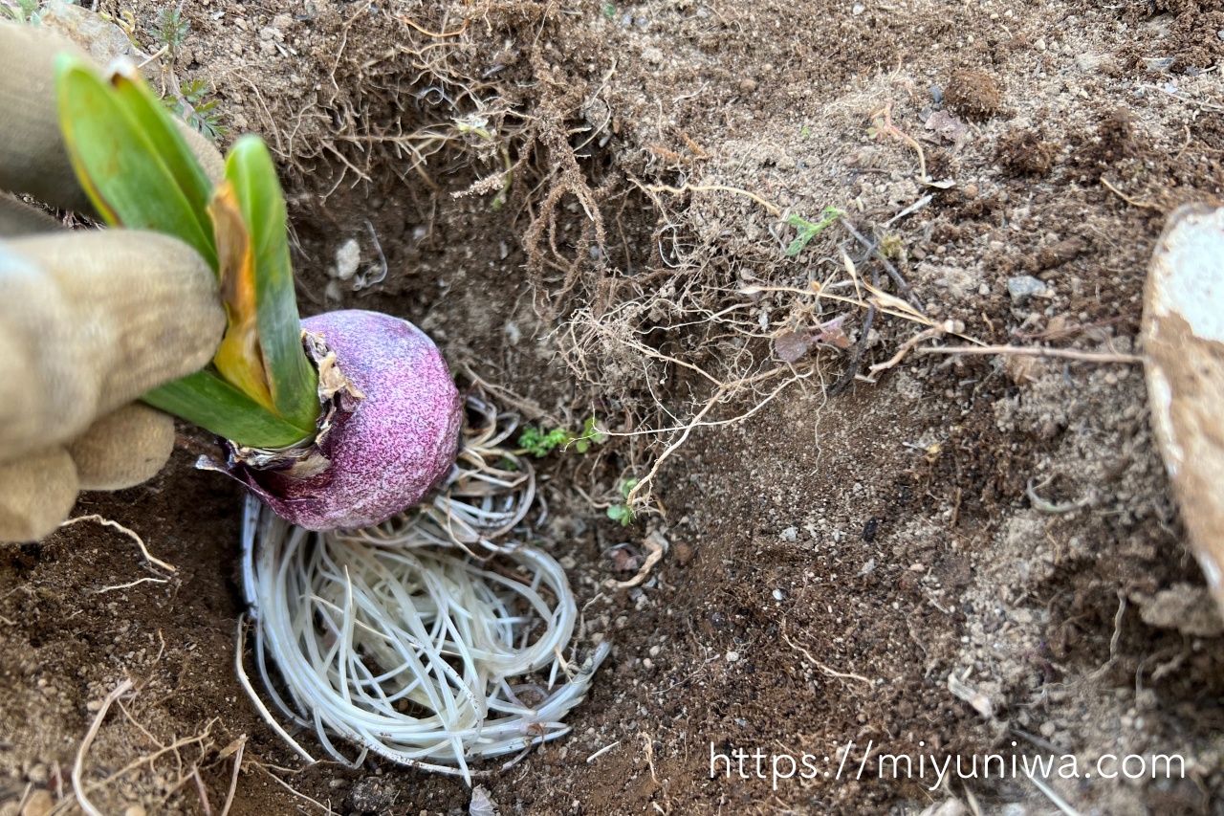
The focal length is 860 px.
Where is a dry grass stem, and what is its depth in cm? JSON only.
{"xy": [1035, 353], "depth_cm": 20.9}
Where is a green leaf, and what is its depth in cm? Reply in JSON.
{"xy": [274, 283], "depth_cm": 18.0}
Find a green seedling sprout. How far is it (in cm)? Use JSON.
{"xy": [218, 231], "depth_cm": 16.8}
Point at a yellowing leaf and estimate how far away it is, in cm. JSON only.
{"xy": [237, 299], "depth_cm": 17.9}
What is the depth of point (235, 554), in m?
0.294
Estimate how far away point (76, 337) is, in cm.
14.9
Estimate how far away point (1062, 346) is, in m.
0.210
